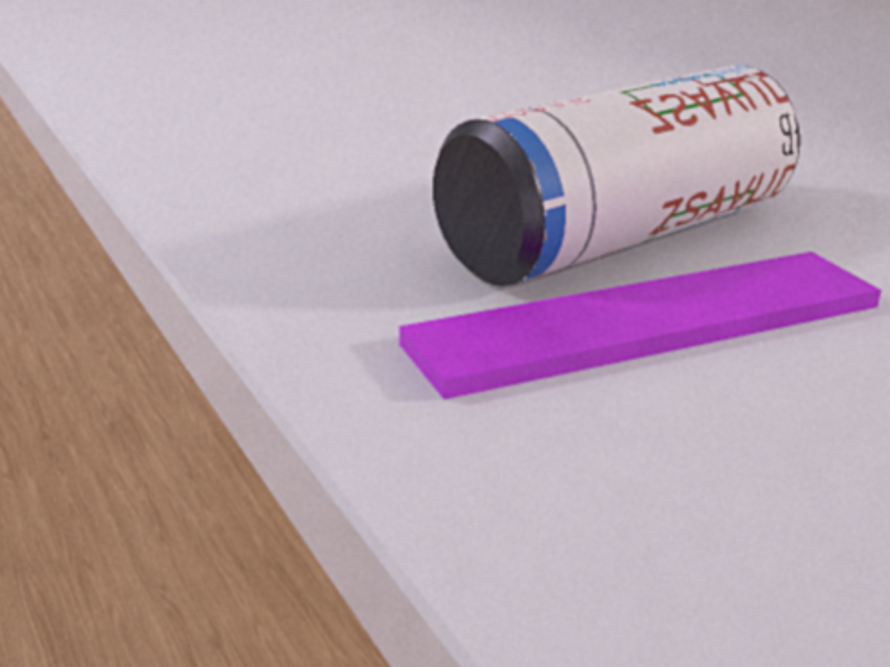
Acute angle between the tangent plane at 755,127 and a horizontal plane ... 59 deg
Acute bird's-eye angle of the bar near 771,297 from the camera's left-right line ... 23 deg
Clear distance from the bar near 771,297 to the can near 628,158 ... 1 centimetre
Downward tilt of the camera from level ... 28 deg
